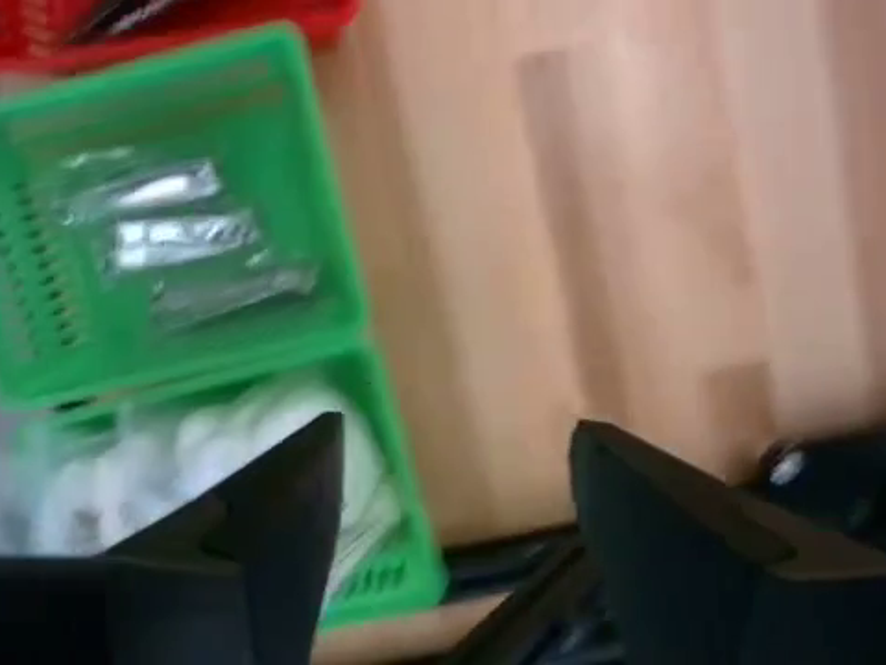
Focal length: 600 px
**Question:** How would you describe where the red tray located at (x=0, y=36) is, relative to the fingers, on all three gripper axes?
**Answer:** left 16.9 centimeters, up 8.4 centimeters, forward 16.3 centimeters

